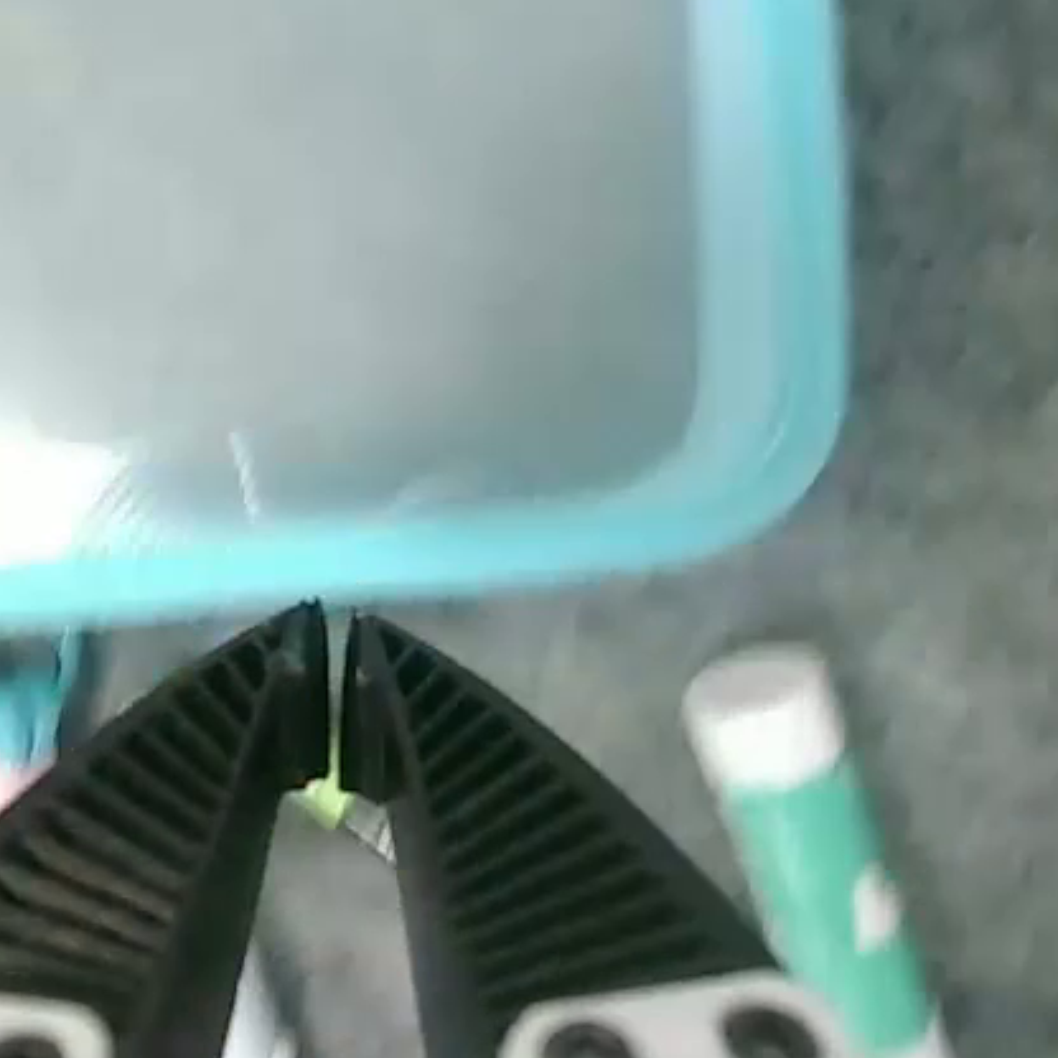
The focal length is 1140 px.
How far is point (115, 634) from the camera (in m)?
0.181
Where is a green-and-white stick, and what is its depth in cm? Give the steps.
Location: (817, 845)
Edges: (751, 893), (881, 849)
Apparent span = √((881 - 751)² + (893 - 849)²) = 137 px
Physical span ≈ 2.0 cm
Distance = focal length · physical span / apparent span = 1140 · 2.0 / 137 = 16.6 cm
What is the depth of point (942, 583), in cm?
17.1
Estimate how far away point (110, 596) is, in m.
0.177
